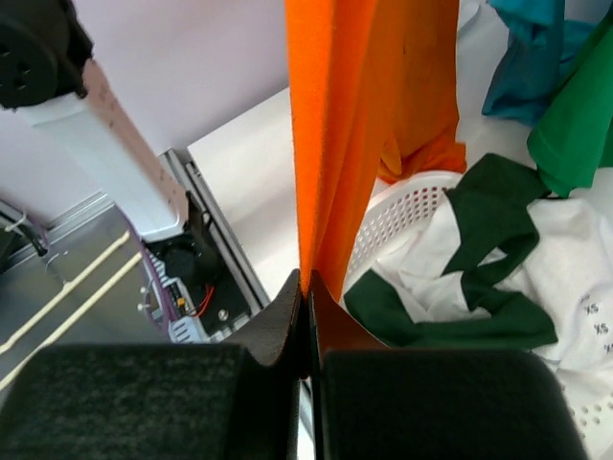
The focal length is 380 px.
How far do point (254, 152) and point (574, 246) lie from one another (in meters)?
0.511

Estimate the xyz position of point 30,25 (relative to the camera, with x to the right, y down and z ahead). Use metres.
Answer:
(-0.179, -0.132, 0.237)

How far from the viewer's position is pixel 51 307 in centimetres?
60.1

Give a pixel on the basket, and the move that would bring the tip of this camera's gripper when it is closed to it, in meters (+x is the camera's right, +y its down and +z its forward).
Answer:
(402, 216), offset (0.120, -0.038, 0.335)

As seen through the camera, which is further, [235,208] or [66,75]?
[235,208]

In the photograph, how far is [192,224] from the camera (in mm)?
449

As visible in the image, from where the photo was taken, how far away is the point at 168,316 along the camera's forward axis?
1.773 ft

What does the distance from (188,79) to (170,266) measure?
14.72 inches

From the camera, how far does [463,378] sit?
33 millimetres

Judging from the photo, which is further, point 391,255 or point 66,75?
point 391,255

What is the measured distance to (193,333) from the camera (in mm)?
516

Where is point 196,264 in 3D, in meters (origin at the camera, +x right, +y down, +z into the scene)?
(-0.149, 0.042, 0.490)

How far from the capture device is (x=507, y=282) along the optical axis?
14.10 inches

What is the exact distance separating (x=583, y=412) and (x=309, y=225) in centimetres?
39.1

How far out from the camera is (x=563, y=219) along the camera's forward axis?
0.353 meters

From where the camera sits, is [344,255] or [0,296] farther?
[0,296]

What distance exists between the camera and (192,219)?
45.2cm

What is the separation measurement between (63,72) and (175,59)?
0.411m
